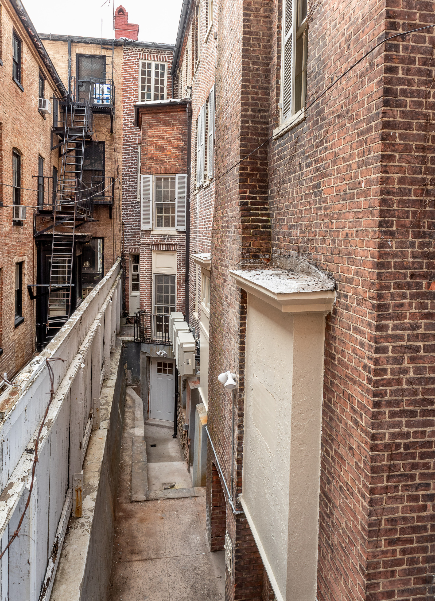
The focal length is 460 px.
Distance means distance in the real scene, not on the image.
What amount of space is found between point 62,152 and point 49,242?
662 centimetres

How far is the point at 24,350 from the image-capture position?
1491 centimetres

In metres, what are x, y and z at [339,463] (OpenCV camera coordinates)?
(0.94, 1.25, 3.50)

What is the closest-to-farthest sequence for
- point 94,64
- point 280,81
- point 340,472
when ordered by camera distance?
1. point 340,472
2. point 280,81
3. point 94,64

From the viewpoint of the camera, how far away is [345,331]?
11.2 ft

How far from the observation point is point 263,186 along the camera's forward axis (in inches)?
229

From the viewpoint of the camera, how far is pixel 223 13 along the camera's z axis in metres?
7.30

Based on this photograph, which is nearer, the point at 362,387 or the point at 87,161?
the point at 362,387

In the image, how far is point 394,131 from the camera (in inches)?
113

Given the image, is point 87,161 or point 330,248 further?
point 87,161

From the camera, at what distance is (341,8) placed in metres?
3.47

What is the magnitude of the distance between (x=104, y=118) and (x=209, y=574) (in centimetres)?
2000

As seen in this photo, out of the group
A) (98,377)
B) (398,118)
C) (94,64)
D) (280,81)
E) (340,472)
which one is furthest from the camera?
(94,64)

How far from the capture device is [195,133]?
13742 mm

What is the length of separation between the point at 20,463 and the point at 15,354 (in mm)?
11734

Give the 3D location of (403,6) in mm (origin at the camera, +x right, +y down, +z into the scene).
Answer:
(1147, -1817, 2814)

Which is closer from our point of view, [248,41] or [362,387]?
[362,387]

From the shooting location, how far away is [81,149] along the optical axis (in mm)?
18953

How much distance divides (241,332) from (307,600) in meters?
2.92

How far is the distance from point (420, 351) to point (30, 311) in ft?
49.5

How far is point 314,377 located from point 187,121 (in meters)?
13.5

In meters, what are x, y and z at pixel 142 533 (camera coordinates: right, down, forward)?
(-1.37, 4.24, 8.30)

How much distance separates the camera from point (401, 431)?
302 centimetres
